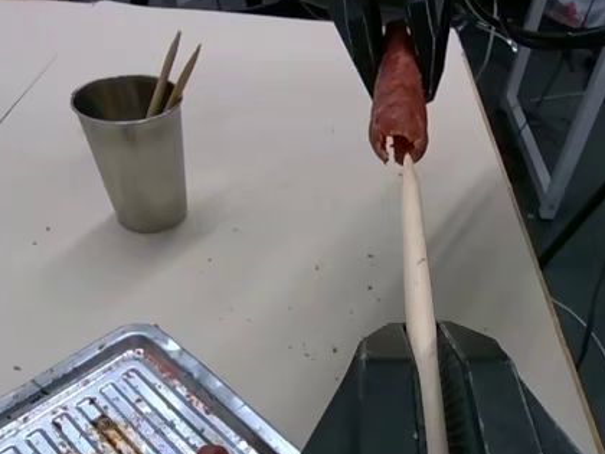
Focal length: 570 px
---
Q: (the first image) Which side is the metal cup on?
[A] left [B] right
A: A
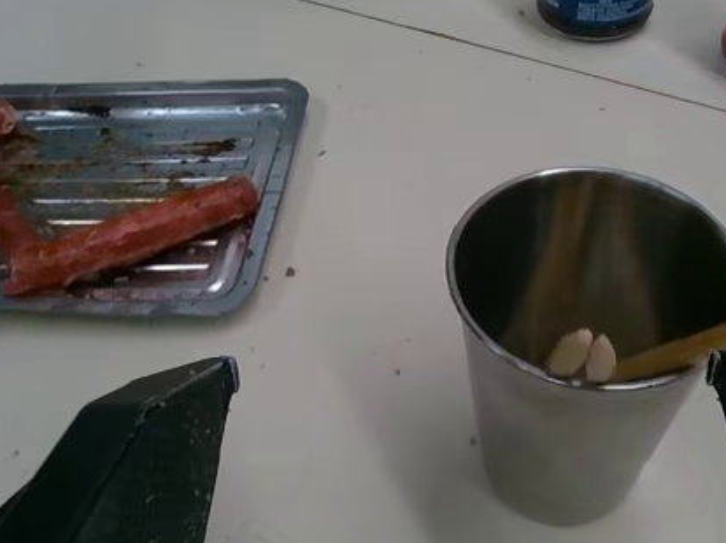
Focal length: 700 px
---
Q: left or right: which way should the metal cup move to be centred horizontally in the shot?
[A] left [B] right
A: A
